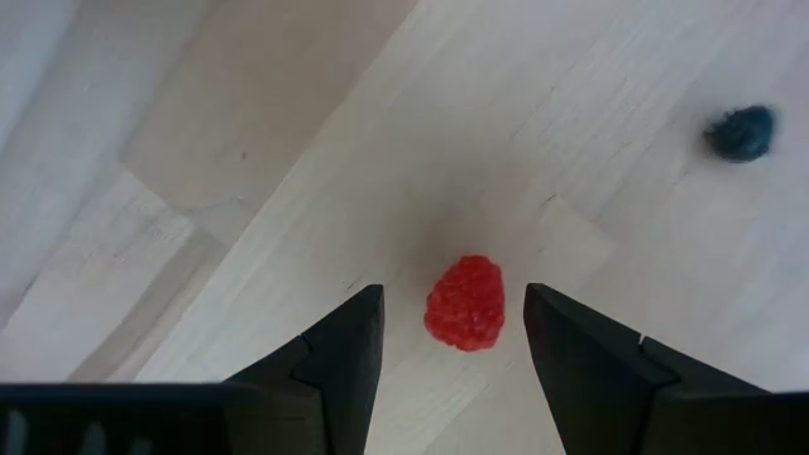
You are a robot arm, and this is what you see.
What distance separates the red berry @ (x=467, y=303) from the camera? It's about 11.6 centimetres away.
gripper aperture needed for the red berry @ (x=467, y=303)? I'd say 2.2 centimetres.
